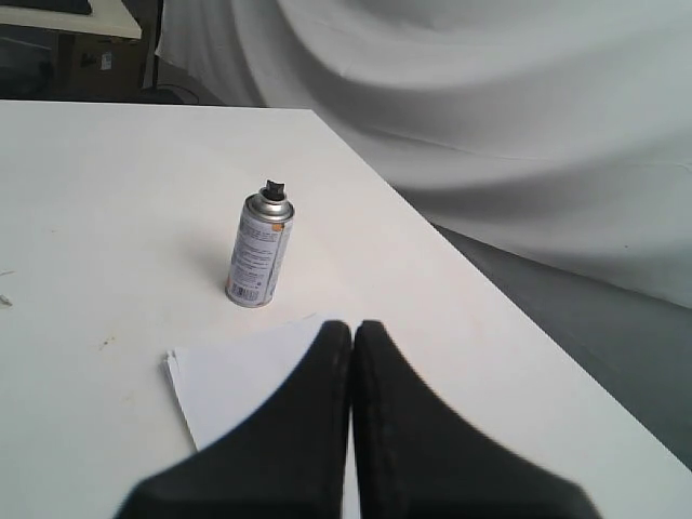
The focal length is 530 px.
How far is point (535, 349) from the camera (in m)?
0.727
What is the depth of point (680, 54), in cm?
79.0
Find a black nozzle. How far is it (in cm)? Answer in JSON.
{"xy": [273, 191], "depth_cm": 57.9}
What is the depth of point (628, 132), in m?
0.870
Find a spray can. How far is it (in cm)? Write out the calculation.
Pixel: (265, 226)
Edge pixels: (237, 238), (284, 250)
Apparent size = sqrt((284 - 237)^2 + (250 - 238)^2) = 49 px
Real size: about 5.4 cm
Depth = focal length * real size / apparent size = 530 * 5.4 / 49 = 58.4 cm
